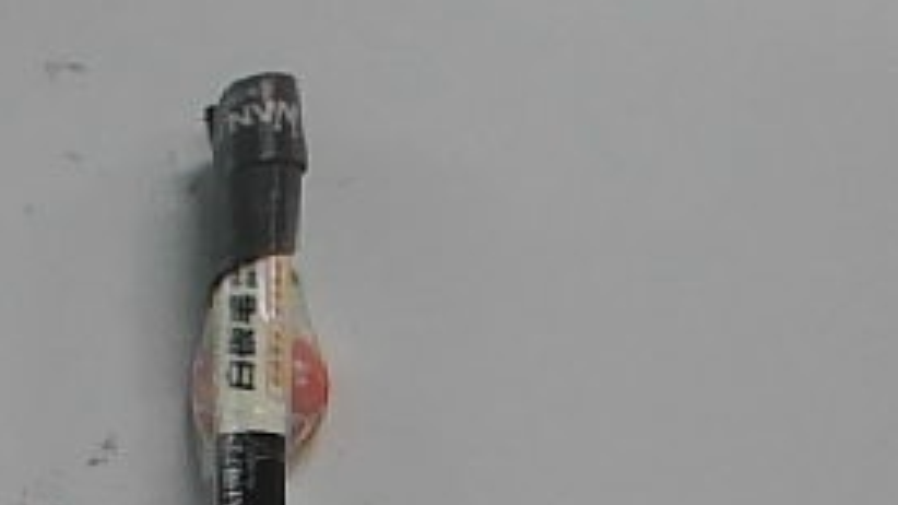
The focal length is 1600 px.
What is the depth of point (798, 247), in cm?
35.8
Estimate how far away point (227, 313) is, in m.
0.33
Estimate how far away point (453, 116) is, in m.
0.37
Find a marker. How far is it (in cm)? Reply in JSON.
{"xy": [260, 378], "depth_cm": 32.6}
